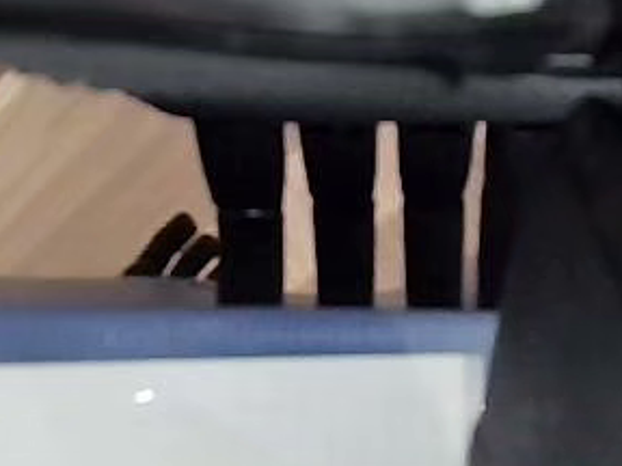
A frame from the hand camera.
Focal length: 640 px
Q1. Distance of the folder at (57, 460) from the lens?
1) 69 millimeters 2) 41 millimeters
A1. 1

Q2. How much distance separates the camera from the surface at (156, 415)?
1) 329 millimeters 2) 150 millimeters 3) 31 millimeters 4) 69 millimeters
A2. 4

Q3. Give the 3D distance separating the surface at (193, 326) and the folder at (57, 460). [mm]
A3. 20 millimeters

Q4. which of the surface at (577, 290) and the surface at (240, 443) does the camera see from farther away
1) the surface at (240, 443) 2) the surface at (577, 290)
A4. 1

